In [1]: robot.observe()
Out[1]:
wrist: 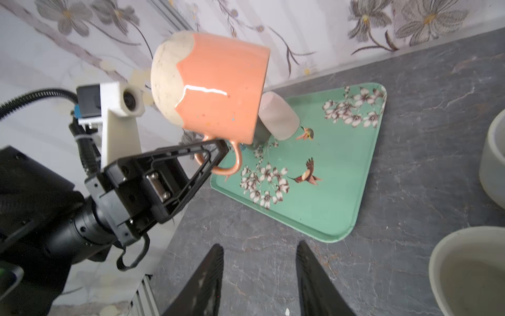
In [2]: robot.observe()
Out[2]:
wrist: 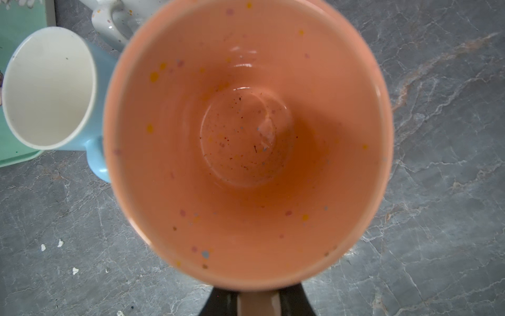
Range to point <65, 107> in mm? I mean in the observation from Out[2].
I'd say 160 millimeters.
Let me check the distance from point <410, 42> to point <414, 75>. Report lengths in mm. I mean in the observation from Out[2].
My estimate is 32 millimeters.
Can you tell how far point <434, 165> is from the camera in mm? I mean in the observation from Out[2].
I'd say 178 millimeters.
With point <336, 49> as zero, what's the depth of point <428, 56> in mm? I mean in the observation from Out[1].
Depth difference is -142 millimeters.
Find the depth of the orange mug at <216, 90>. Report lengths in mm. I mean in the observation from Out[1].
The depth is 144 millimeters.
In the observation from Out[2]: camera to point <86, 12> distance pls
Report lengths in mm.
Depth: 251 millimeters.
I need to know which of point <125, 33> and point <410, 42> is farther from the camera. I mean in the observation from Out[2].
The farther one is point <410, 42>.
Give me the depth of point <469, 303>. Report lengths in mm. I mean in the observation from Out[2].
Roughly 169 millimeters from the viewpoint.
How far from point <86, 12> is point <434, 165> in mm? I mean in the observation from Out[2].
Somewhere around 467 millimeters.
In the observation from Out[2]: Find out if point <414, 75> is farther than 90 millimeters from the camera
Yes.
